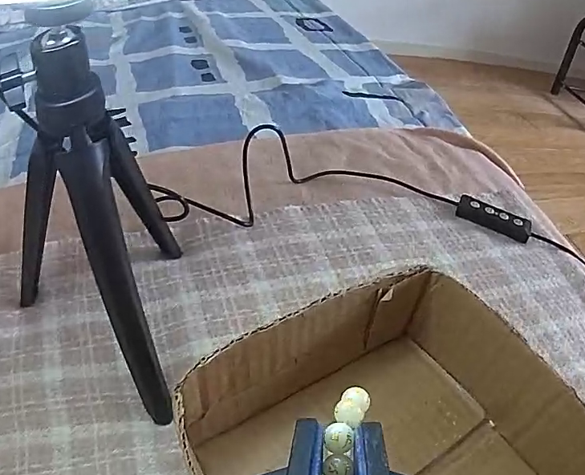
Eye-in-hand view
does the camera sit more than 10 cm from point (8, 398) Yep.
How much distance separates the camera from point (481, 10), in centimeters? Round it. About 161 cm.
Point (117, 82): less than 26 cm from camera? Nope.
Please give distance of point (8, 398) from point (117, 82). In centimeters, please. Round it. About 47 cm.
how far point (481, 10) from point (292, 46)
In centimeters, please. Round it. About 124 cm.
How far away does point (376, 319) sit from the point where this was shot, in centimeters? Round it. About 27 cm.
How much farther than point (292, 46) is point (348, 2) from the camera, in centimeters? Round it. About 76 cm.
